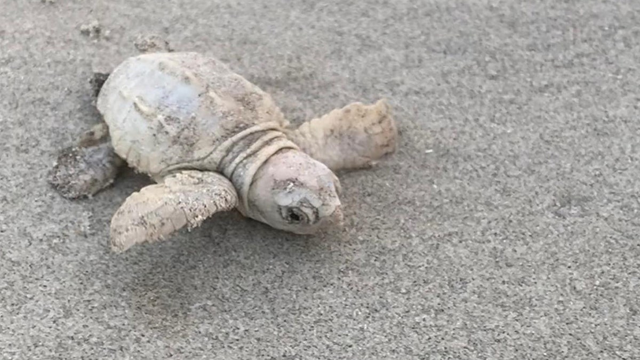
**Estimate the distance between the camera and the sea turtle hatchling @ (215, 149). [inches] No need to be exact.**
9 inches

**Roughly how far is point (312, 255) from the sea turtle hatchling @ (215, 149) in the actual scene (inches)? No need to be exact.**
1 inch

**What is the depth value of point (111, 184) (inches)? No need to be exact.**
10 inches

